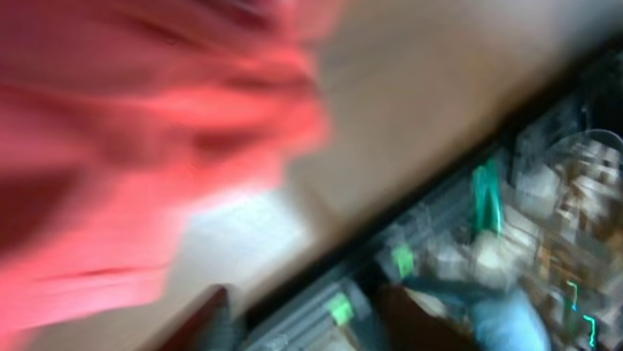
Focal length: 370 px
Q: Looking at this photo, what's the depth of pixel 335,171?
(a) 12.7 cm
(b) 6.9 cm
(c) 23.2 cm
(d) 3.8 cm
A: c
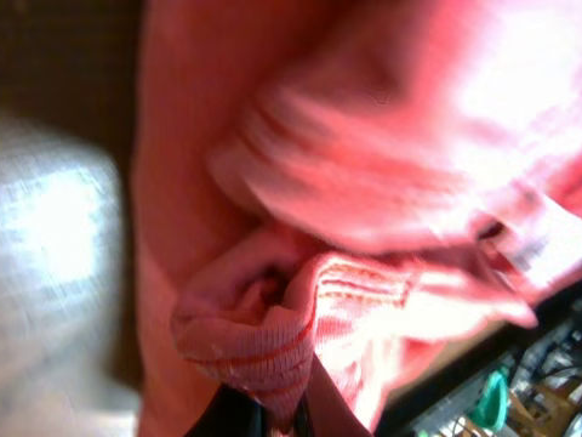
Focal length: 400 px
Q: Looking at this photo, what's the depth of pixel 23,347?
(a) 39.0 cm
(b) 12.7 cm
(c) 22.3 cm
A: b
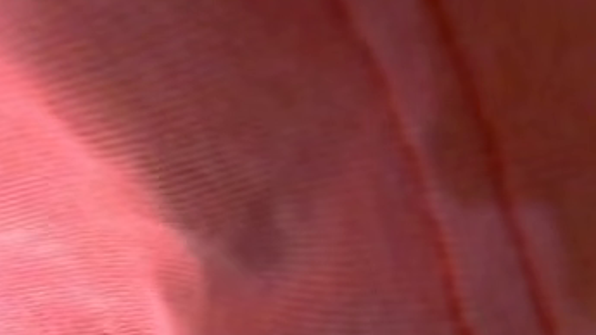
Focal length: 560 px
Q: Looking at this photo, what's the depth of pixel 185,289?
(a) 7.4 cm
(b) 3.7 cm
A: a
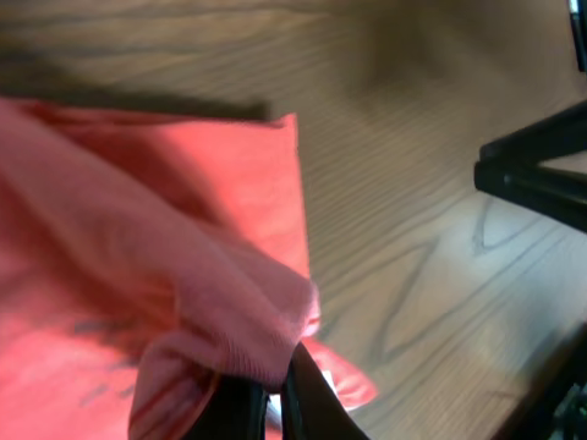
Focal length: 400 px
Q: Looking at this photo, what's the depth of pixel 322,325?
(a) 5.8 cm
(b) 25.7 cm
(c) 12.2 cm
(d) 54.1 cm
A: b
